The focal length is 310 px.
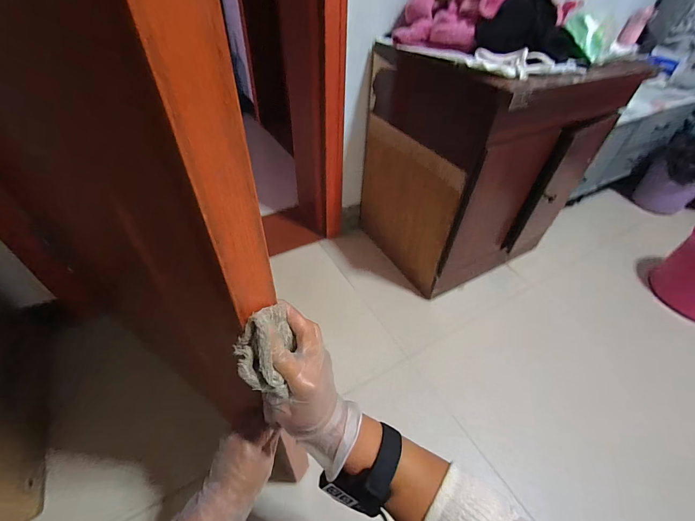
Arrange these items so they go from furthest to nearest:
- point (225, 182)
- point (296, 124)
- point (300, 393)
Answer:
point (296, 124) > point (300, 393) > point (225, 182)

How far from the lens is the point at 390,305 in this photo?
3.713 feet

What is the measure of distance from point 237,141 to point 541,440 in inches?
38.11

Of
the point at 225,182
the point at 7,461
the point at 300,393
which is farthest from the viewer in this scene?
the point at 7,461

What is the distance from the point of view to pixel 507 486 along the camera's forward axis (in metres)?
0.757

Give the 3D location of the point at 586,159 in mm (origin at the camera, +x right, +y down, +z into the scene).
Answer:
(790, -332, 1031)

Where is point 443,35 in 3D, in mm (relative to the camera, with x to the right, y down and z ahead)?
(245, -576, 798)

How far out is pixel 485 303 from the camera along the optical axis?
1.176m

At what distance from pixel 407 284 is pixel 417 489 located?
93.1cm

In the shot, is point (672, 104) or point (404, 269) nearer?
point (404, 269)

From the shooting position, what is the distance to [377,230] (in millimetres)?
1336

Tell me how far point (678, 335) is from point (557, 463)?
80.9 cm

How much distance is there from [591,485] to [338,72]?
3.883 feet

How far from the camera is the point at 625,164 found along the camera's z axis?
160.8 centimetres

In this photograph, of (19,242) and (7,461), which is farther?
(19,242)

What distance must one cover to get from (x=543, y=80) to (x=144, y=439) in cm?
134.4

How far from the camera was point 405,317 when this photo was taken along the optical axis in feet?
3.626

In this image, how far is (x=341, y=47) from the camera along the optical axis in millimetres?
875

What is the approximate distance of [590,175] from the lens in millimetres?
1407

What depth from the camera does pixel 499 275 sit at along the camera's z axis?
1256mm

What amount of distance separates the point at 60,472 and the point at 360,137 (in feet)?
4.092

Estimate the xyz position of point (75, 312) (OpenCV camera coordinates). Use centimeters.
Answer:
(-79.1, 15.1, 91.0)
